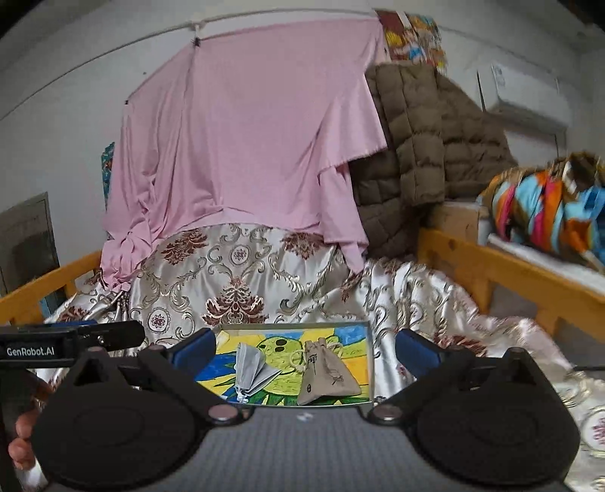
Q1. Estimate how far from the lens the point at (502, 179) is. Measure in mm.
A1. 485 mm.

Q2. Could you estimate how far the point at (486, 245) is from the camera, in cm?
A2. 50.0 cm.

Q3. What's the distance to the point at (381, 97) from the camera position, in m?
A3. 0.742 m.

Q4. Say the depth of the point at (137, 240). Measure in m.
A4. 0.965 m.

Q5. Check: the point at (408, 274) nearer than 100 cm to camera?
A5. Yep.

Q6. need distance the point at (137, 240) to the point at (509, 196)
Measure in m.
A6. 1.199 m.

